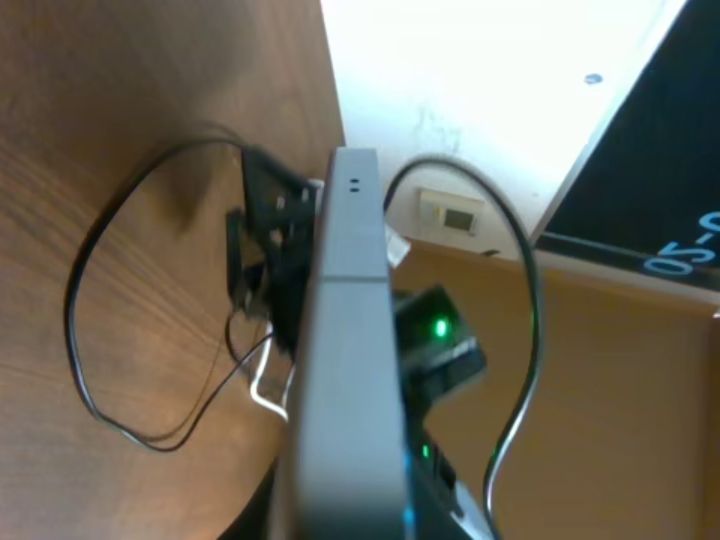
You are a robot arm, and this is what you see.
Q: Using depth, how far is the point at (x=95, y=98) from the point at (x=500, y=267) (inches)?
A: About 35.6 in
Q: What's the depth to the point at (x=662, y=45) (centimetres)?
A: About 52.7 cm
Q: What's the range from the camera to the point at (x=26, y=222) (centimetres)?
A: About 25.9 cm
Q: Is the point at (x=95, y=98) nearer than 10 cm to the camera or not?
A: No
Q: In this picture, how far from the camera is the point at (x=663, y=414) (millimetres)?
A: About 923 mm
